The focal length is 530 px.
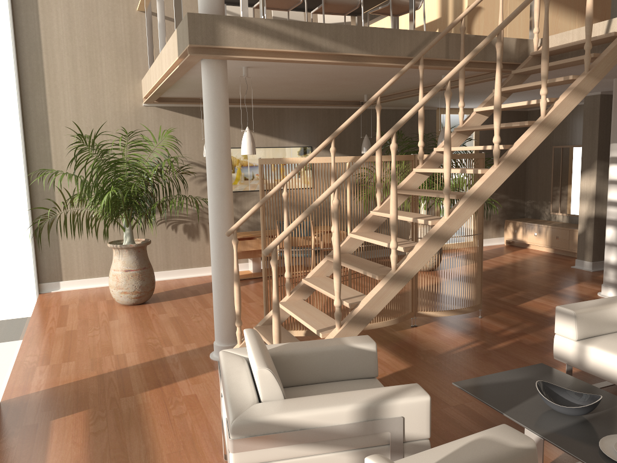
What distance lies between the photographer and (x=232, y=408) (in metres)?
2.30

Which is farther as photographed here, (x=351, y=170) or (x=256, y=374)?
(x=351, y=170)

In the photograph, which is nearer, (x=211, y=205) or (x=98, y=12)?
(x=211, y=205)

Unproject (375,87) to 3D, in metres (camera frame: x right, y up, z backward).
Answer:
(0.83, 1.78, -6.63)

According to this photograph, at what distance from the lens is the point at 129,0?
6.88m

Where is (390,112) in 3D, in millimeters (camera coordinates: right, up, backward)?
(1302, 1898, -8523)

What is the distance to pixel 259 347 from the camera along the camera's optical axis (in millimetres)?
2577

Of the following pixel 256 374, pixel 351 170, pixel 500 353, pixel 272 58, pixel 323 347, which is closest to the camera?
pixel 256 374

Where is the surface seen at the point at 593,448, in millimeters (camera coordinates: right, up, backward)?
(1294, -985, -2423)

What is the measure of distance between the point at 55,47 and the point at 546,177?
7872 mm

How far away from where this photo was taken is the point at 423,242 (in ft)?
11.9

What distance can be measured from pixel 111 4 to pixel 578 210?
7.62 meters

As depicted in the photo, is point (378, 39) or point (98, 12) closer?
point (378, 39)

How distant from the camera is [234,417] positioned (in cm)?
223

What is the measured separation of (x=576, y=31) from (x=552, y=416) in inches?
138

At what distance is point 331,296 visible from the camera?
380cm

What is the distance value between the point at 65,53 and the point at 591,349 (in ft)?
21.5

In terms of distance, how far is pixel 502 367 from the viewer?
412 centimetres

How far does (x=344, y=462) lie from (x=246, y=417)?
48 cm

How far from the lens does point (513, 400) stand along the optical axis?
2.91 metres

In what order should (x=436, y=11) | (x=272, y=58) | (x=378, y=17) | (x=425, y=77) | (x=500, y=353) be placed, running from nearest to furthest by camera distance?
1. (x=272, y=58)
2. (x=500, y=353)
3. (x=425, y=77)
4. (x=436, y=11)
5. (x=378, y=17)

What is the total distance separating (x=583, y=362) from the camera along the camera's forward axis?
3.53 meters

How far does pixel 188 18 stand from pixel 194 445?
2893mm
